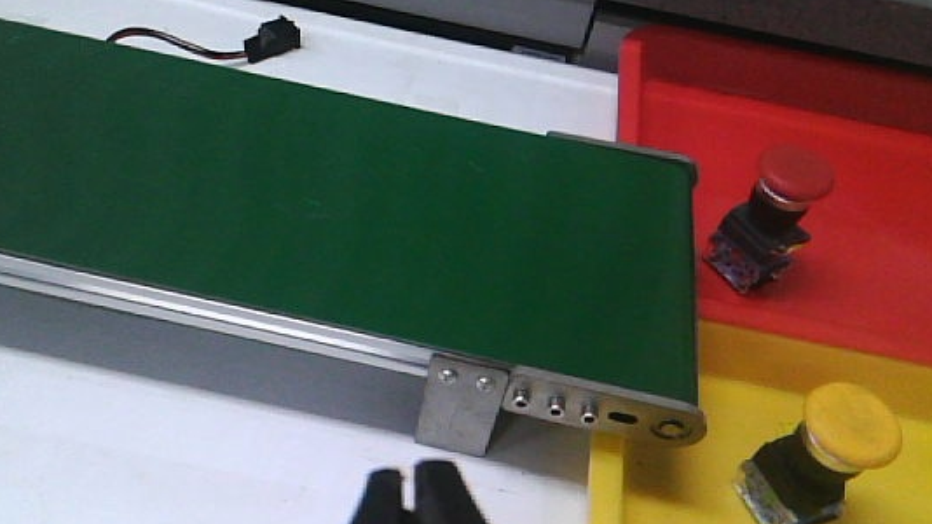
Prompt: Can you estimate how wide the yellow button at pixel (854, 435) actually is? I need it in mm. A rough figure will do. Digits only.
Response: 35

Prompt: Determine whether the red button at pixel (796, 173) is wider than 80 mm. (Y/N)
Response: N

